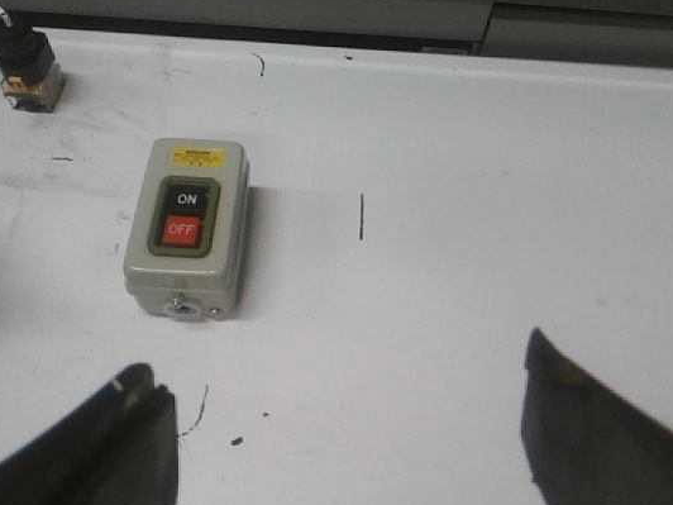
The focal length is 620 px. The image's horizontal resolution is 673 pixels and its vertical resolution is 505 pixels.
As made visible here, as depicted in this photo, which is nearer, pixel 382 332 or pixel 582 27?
pixel 382 332

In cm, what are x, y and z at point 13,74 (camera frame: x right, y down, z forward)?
(-21.4, -11.8, 41.1)

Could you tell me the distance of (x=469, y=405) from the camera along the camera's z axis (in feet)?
1.137

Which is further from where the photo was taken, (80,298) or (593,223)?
(593,223)

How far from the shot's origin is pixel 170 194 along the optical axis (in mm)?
344

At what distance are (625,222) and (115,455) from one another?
1.317 feet

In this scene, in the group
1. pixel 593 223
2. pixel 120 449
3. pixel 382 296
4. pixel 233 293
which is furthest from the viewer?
pixel 593 223

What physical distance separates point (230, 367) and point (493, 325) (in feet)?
0.511

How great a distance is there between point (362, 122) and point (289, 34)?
0.355ft

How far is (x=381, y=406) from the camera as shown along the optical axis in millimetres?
343

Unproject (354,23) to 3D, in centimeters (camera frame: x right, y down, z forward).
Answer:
(1.4, -18.1, 48.8)

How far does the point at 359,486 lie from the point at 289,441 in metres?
0.043

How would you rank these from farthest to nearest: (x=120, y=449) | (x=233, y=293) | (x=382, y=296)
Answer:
(x=382, y=296) → (x=233, y=293) → (x=120, y=449)

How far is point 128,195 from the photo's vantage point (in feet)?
1.337

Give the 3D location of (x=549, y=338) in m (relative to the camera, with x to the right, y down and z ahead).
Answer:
(0.126, 0.051, 0.371)

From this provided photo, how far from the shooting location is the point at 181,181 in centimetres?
34.9

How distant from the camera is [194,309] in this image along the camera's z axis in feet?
1.148

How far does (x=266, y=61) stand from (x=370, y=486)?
12.62 inches

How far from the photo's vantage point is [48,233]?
1.277 feet

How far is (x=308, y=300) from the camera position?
0.375m

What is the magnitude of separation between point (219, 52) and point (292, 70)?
0.195ft

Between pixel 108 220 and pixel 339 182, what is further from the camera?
pixel 339 182

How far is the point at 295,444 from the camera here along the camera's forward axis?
1.082ft
